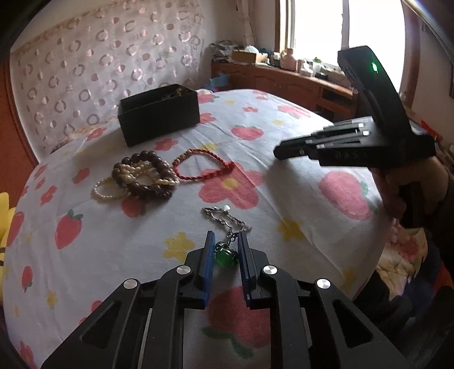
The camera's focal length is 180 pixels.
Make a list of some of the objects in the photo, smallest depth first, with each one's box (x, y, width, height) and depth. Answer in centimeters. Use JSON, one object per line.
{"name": "white pearl bracelet", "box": [92, 177, 36, 24], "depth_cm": 16.7}
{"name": "brown bead bracelet", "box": [112, 151, 68, 48], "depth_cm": 17.5}
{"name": "white pearl bracelet", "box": [120, 160, 60, 26], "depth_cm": 17.7}
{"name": "red braided bracelet", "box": [172, 149, 63, 32], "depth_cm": 19.2}
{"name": "black box", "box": [118, 84, 82, 63], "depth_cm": 21.9}
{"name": "wooden cabinet", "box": [211, 63, 146, 58], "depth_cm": 98.7}
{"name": "pink bottle", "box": [280, 48, 17, 24], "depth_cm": 125.4}
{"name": "cardboard box", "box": [231, 50, 37, 14], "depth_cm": 142.4}

